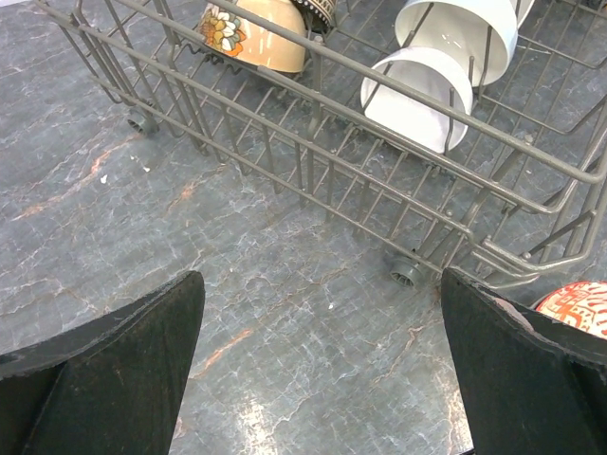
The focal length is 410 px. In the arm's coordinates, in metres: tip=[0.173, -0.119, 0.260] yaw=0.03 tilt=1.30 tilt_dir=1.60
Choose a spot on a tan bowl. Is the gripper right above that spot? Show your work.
Tan bowl: pixel (237, 38)
Where the gripper would land: (324, 358)
Gap right in the image ≈ -0.079 m
Gap up in the image ≈ 0.272 m
Image right, in the arm's axes = (cos(yaw), sin(yaw)) = (cos(0.03), sin(0.03)) = (1.000, 0.030)
Image up, in the arm's axes = (-sin(yaw), cos(yaw)) = (-0.030, 1.000)
Move = gap right × image right + gap up × image up = -0.079 × (1.000, 0.030) + 0.272 × (-0.030, 1.000) = (-0.087, 0.270) m
New position = tip + move = (0.173, -0.119) + (-0.087, 0.270) = (0.086, 0.151) m
Distance to move = √((-0.087)² + 0.270²) = 0.284 m
Lined up (within 0.02 m)? 0.284 ≥ 0.02, so no
